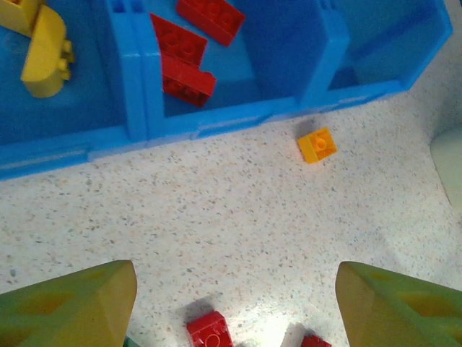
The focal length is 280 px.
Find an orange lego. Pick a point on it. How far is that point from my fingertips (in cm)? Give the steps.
Where the fingertips would meet: pixel (234, 276), depth ≈ 9.3 cm
Orange lego: pixel (317, 144), depth ≈ 31.8 cm
Forward = object depth − fingertip depth = 31.8 − 9.3 = 22.5 cm
Right of the fingertips ≈ 9.7 cm
Down from the fingertips ≈ -6.6 cm
Straight-line distance = √(forward² + right² + down²) = √(22.5² + 9.7² + (-6.6)²) = 25.4 cm
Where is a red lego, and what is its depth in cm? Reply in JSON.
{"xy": [209, 329], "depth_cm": 23.6}
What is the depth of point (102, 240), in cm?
23.6
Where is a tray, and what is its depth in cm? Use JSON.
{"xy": [216, 126], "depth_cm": 24.2}
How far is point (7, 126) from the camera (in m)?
0.221
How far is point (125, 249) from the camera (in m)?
0.242
